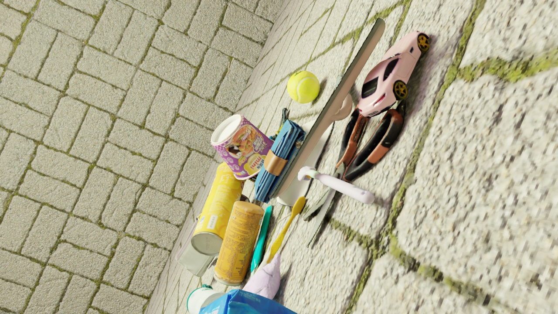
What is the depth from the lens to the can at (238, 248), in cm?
73.0
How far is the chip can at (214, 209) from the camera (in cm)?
83.8
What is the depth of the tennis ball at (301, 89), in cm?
80.3
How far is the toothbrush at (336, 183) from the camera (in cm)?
47.6
